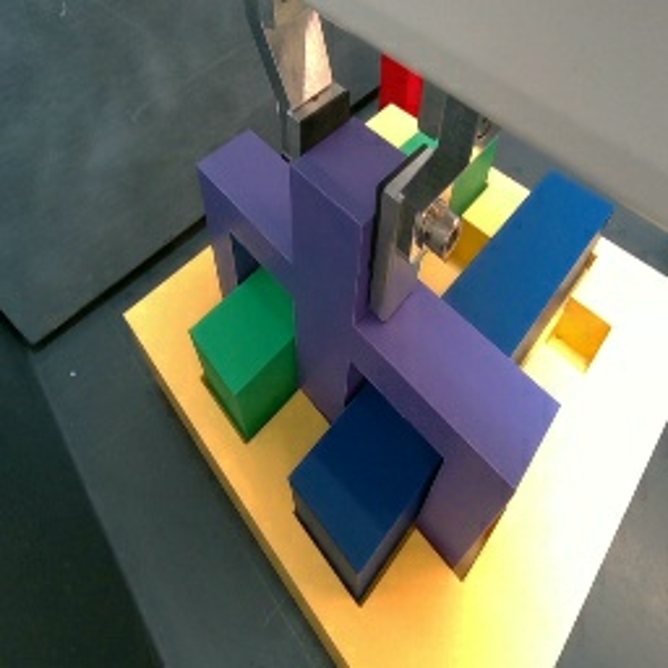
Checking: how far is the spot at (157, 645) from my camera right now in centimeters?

about 19.8 centimeters

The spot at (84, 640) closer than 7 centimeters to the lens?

no

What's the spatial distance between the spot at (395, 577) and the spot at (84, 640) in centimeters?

about 12.8 centimeters

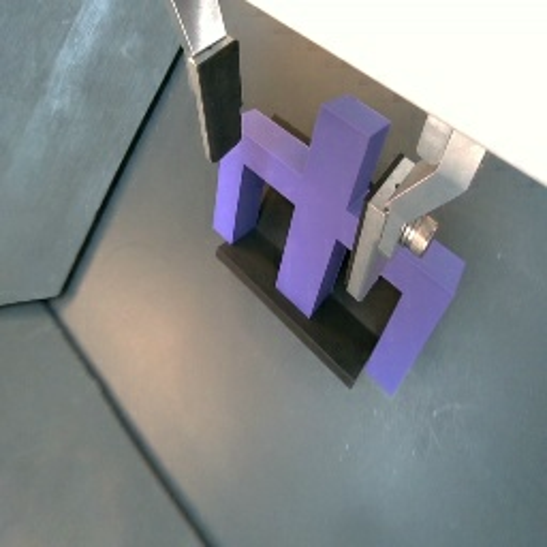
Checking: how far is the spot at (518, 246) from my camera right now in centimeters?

about 21.7 centimeters

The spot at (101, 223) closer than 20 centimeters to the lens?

no

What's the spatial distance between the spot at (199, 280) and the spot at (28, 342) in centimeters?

about 17.9 centimeters

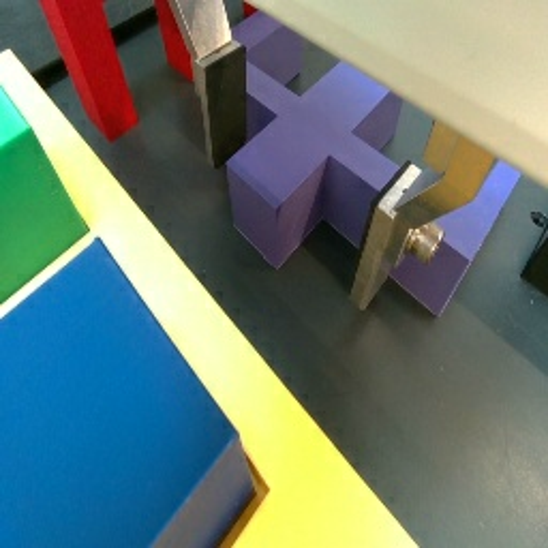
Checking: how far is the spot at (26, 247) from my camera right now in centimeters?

about 8.5 centimeters

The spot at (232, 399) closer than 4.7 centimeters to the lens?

no

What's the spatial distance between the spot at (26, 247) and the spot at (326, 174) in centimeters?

about 11.3 centimeters

